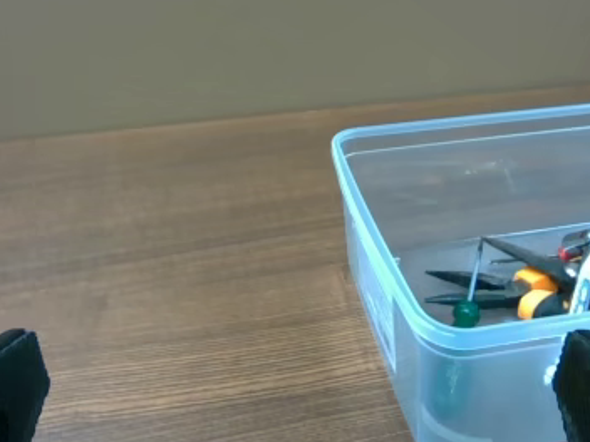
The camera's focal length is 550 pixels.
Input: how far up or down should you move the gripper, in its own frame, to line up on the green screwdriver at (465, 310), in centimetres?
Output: Down by 14.2 cm.
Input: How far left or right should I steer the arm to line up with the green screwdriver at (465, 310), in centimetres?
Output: Right by 9.3 cm.
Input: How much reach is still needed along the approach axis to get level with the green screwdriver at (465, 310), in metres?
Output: 0.174 m.
